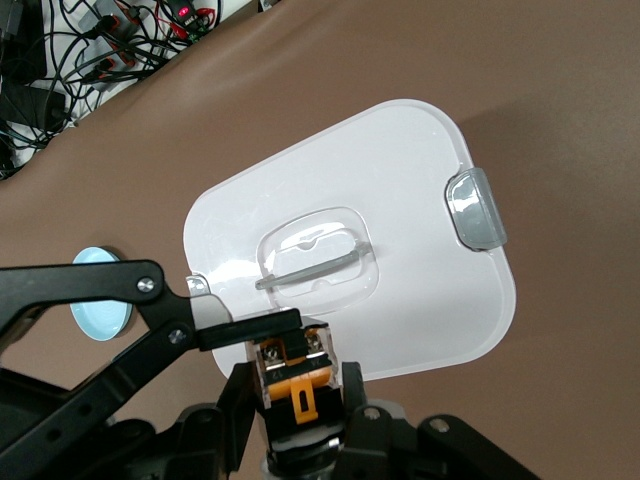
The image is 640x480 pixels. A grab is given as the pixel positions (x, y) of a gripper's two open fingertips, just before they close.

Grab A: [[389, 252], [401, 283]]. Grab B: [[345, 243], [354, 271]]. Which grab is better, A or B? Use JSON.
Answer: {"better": "B", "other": "misses"}

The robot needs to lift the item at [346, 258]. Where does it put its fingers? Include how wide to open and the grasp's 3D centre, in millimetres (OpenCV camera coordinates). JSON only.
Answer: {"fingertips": [[339, 244], [350, 273]], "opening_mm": 29, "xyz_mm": [20, 16, 358]}

